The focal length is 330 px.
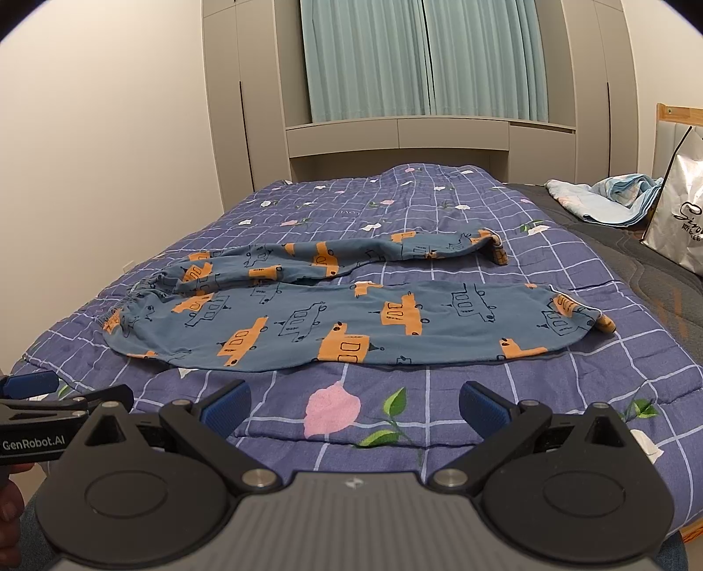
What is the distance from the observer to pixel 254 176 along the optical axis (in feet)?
6.645

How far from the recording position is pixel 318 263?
53.3 centimetres

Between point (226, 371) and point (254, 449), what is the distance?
11.0cm

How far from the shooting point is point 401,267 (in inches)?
18.32

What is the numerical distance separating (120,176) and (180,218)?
53.1 centimetres

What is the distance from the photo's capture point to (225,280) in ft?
1.570

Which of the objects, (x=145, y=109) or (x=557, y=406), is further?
(x=145, y=109)

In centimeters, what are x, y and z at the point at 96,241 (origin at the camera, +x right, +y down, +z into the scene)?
(-122.1, -29.7, 115.1)

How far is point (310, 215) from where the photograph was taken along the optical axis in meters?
0.864

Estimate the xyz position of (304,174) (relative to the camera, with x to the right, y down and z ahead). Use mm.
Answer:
(-354, -896, 2099)

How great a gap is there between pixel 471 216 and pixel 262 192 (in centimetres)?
102.4

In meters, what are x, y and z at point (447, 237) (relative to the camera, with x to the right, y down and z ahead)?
(0.156, -0.115, 0.535)

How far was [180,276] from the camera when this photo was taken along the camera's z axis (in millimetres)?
503

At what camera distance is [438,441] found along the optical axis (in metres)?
0.201

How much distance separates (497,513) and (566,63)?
248.6cm

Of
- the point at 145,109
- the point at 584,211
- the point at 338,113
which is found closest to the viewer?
the point at 584,211

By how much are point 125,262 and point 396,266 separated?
151.7cm

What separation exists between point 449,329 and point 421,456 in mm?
156

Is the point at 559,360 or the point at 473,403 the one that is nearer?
the point at 473,403

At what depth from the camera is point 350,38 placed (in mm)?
1840

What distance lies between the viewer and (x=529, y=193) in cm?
112.5

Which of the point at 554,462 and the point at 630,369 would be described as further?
the point at 630,369

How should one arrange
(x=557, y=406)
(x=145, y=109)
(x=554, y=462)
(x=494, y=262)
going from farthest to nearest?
(x=145, y=109) > (x=494, y=262) > (x=557, y=406) > (x=554, y=462)
